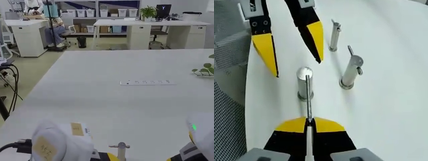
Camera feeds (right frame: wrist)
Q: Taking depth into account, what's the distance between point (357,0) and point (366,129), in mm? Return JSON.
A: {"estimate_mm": 447}
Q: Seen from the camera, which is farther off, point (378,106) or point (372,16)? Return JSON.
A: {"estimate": "point (372,16)"}
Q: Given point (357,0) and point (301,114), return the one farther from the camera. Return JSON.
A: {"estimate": "point (357,0)"}
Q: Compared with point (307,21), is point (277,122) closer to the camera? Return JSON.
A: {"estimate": false}
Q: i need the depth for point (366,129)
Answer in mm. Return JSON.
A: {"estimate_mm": 189}
